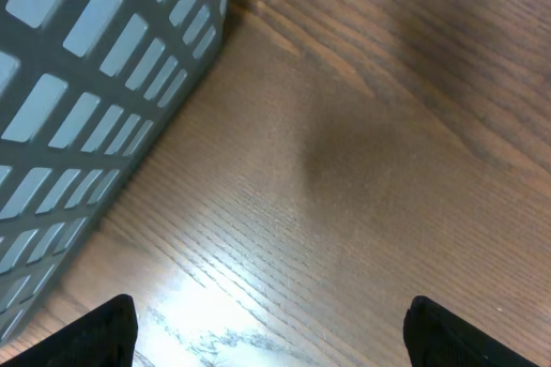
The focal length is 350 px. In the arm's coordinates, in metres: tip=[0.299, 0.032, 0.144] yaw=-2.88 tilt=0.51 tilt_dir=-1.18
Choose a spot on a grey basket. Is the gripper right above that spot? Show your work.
Grey basket: pixel (62, 76)
Spot straight below the gripper: (280, 250)
Error right in the image ≈ -0.072 m
Error up in the image ≈ 0.074 m
Image right, in the arm's axes = (cos(yaw), sin(yaw)) = (cos(-2.88), sin(-2.88)) = (-0.966, -0.259)
Image up, in the arm's axes = (-sin(yaw), cos(yaw)) = (0.259, -0.966)
Move = error right × image right + error up × image up = -0.072 × (-0.966, -0.259) + 0.074 × (0.259, -0.966) = (0.089, -0.053) m
Target = tip + move = (0.299, 0.032) + (0.089, -0.053) = (0.388, -0.021) m
Length of the move = √(0.089² + (-0.053)²) = 0.104 m
Lined up (within 0.02 m)? 0.104 ≥ 0.02, so no
